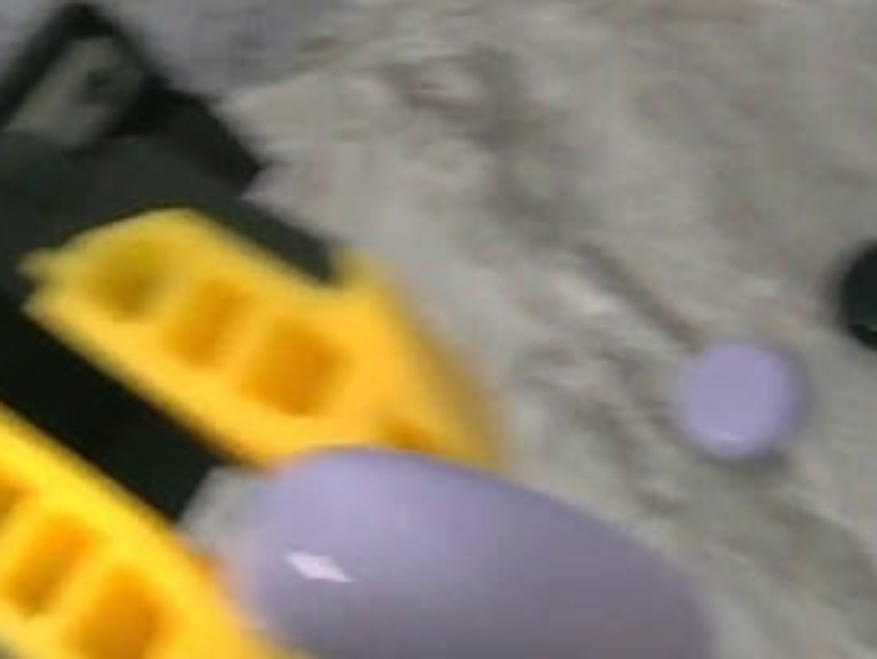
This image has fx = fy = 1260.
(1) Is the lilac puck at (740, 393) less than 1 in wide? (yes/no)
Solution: no
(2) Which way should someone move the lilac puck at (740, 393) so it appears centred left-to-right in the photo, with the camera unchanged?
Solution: left
